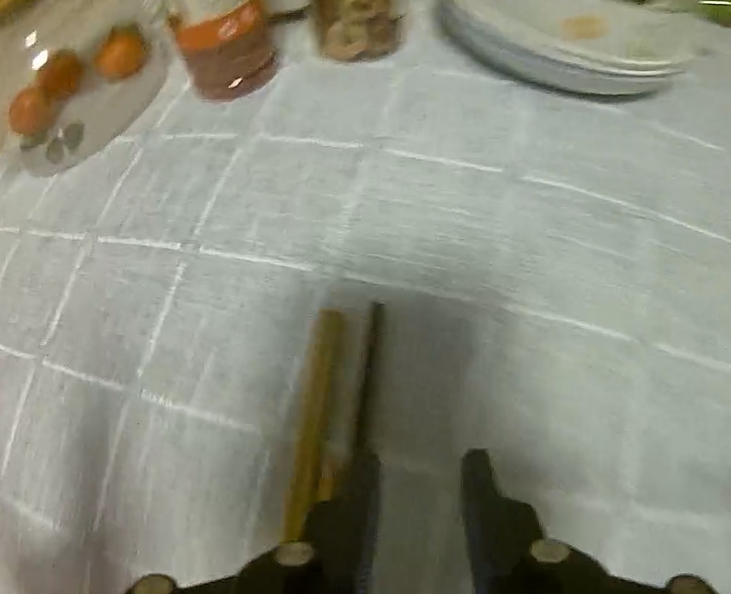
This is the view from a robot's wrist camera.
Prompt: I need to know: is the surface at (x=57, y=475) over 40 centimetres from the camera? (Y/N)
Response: N

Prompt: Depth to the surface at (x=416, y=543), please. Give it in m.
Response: about 0.148 metres

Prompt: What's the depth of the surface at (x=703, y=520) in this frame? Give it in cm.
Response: about 13.6 centimetres

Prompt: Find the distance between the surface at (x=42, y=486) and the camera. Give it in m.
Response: about 0.167 metres

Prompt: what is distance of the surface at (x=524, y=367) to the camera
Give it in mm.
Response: about 173 millimetres

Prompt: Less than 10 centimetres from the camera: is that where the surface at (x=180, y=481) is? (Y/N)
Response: N

